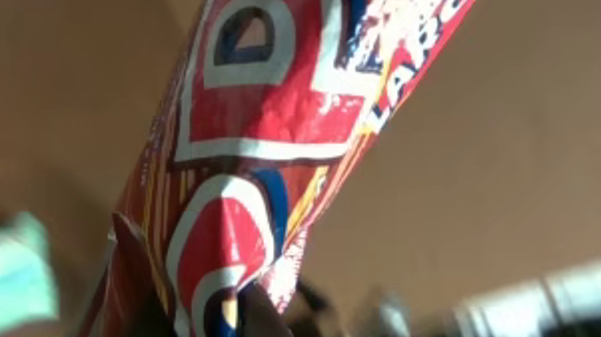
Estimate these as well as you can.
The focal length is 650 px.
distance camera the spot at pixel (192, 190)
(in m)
0.079 m
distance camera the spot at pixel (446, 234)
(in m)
1.042 m
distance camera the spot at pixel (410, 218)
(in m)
1.048 m
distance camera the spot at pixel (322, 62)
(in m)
0.077 m
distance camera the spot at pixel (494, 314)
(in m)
1.056 m
